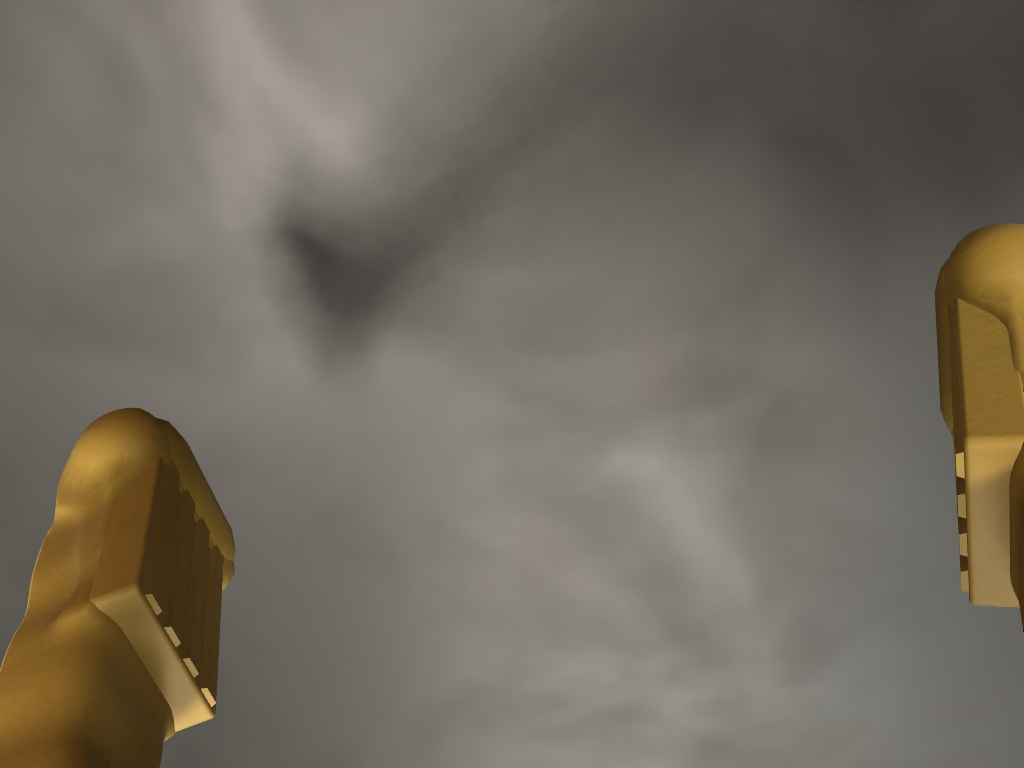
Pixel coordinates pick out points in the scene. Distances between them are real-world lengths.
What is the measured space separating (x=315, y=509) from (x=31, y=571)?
7.0 centimetres

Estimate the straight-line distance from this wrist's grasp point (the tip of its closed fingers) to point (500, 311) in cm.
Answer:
4.9

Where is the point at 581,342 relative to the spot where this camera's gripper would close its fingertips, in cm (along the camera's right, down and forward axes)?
(0.8, -1.1, 4.9)

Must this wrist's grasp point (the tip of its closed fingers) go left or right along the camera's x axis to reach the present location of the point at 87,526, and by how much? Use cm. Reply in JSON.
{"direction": "left", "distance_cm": 5.8}

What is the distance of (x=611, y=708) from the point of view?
236mm

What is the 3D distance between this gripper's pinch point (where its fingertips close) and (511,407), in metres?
0.057

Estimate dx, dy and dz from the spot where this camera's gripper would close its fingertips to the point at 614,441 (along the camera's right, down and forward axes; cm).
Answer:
(1.5, 0.8, 6.0)

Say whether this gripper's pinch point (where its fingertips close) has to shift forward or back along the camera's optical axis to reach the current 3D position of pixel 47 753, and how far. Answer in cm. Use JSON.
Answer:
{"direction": "back", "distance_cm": 4.7}

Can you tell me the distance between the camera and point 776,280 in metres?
0.176

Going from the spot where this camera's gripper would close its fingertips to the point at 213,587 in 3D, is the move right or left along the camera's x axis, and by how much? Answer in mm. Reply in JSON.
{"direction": "left", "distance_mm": 45}

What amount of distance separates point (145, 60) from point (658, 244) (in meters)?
0.092

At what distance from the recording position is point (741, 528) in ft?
0.675

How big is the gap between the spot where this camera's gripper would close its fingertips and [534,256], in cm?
4.8

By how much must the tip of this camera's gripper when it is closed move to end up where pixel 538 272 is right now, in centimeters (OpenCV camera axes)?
(-0.1, -2.4, 4.1)

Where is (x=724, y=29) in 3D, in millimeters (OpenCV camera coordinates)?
(34, -56, 154)

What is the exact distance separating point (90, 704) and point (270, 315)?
0.098 meters

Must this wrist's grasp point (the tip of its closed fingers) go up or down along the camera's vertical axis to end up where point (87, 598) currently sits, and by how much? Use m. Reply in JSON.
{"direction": "down", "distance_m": 0.020}

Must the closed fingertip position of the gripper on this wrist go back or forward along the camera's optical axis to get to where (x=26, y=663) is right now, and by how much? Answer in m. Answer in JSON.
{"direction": "back", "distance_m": 0.035}

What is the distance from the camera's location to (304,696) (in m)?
0.238

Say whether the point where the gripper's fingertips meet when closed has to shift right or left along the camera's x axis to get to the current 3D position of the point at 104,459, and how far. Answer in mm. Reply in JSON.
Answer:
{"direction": "left", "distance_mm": 59}
